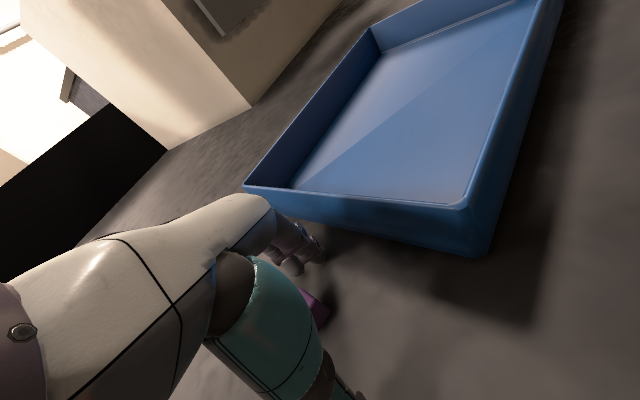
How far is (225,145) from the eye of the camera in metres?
0.790

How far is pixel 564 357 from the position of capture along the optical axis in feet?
0.413

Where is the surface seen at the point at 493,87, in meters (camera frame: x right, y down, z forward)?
(0.182, -0.118, 0.269)

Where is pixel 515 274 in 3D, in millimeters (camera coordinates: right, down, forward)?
(121, 46, 159)

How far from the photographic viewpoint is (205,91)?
0.947 meters

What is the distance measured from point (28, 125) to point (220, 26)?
5.354 meters

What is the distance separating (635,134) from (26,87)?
635.9cm

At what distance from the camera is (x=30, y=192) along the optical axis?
3.609 ft

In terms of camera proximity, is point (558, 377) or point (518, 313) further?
point (518, 313)

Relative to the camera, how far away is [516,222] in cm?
17.7

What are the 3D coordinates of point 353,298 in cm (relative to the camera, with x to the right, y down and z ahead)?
(2.8, 8.1, 21.1)

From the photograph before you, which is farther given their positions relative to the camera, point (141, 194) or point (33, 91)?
point (33, 91)

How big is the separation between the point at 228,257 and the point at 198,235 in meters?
0.013

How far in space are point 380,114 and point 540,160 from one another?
210mm

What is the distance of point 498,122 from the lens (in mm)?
165

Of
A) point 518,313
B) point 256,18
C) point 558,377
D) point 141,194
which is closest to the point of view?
point 558,377

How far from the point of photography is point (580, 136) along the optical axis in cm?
19.0

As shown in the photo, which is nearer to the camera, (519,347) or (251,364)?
(251,364)

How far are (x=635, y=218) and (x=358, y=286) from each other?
6.81 inches

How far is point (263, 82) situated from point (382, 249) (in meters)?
0.921

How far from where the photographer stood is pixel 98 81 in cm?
118.0

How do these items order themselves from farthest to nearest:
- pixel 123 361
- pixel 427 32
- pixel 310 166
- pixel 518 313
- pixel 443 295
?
pixel 427 32, pixel 310 166, pixel 443 295, pixel 518 313, pixel 123 361

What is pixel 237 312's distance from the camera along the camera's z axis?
8.7cm
